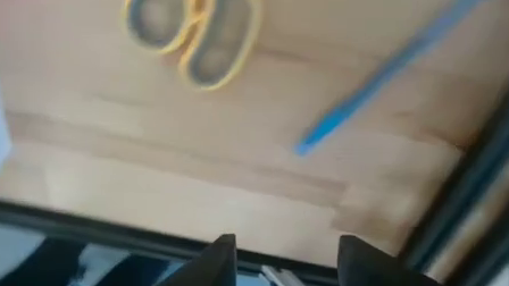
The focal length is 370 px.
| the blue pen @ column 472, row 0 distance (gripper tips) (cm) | 17 |
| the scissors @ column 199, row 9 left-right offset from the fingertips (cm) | 4 to the left |
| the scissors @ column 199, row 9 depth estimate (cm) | 20 |
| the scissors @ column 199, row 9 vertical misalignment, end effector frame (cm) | 8 up |
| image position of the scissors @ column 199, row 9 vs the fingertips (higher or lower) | higher |
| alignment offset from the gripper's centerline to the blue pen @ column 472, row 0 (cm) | 10 to the right, then 8 up |
